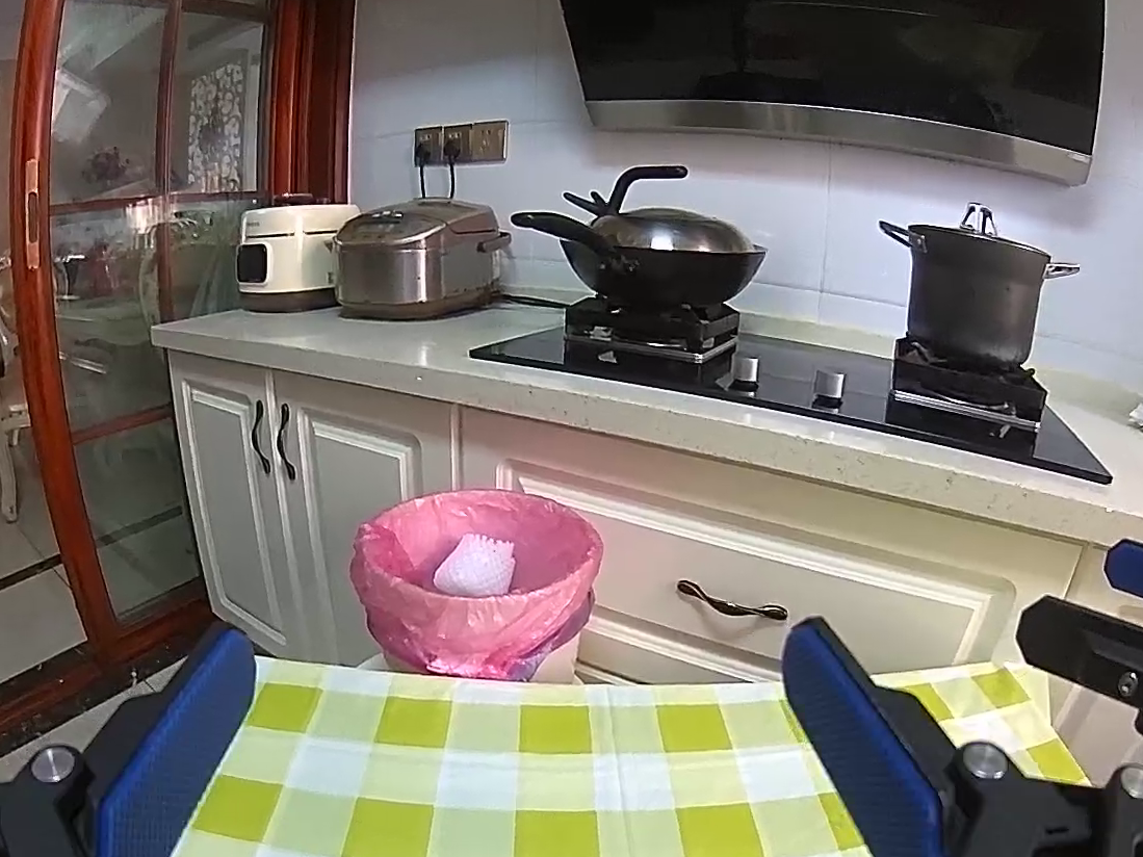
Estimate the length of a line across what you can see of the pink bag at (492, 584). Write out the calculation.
Real span ≈ 22.9 cm
Endpoints: (350, 568), (590, 595)
Apparent span = √((590 - 350)² + (595 - 568)²) = 242 px
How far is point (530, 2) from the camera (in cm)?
114.0
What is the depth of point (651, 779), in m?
0.426
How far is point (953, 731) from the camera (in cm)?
43.5
